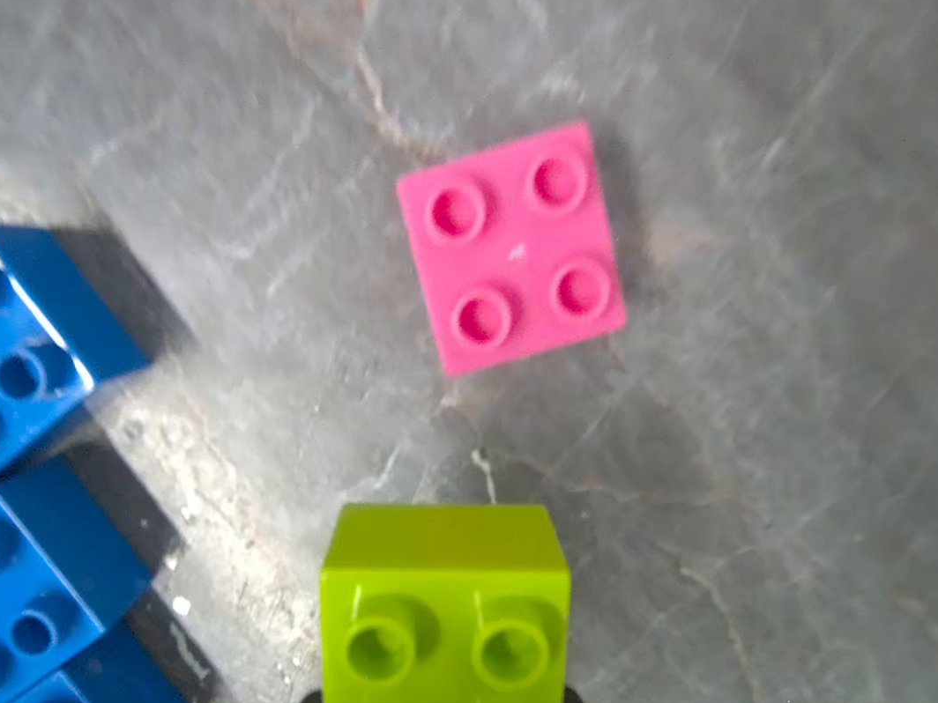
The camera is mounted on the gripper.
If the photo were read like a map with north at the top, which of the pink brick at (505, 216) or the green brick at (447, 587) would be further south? The green brick.
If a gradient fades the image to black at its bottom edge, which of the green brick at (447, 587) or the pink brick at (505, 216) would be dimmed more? The green brick.
